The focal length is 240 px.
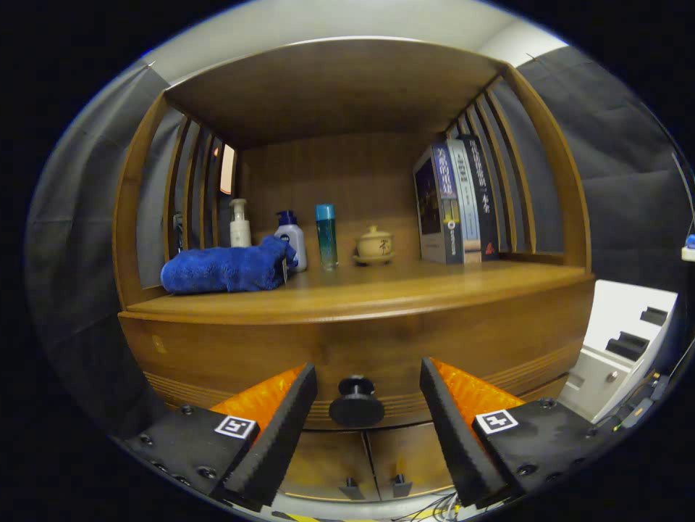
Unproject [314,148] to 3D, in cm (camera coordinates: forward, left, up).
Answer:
(53.4, 8.8, 32.6)

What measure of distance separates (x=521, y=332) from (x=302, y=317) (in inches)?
8.09

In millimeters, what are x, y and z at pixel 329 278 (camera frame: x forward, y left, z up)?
(342, 27, -29)

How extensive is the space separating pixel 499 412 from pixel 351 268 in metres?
0.41

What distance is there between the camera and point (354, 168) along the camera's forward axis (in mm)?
535

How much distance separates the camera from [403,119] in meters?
0.45

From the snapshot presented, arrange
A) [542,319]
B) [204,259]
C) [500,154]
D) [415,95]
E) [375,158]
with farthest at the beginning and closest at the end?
[375,158], [415,95], [500,154], [204,259], [542,319]

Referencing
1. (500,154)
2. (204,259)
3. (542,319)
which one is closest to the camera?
(542,319)

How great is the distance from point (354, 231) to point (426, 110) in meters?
0.37

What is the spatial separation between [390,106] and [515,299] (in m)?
0.47

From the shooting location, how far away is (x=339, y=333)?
179 mm

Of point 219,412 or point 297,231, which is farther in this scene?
point 297,231

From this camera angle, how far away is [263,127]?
438 mm

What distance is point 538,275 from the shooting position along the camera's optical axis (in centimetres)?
19.8

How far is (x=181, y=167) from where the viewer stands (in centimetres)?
32.2

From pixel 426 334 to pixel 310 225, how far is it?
0.43 m

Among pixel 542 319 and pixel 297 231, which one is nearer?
pixel 542 319

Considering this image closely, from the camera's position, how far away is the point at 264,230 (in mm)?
553

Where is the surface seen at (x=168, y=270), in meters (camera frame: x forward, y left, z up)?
(0.255, 0.246, -0.012)

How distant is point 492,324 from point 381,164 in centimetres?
49.3

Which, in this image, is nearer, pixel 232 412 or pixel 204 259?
pixel 232 412

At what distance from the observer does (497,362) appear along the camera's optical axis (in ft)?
0.57

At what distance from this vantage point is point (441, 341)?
176 mm
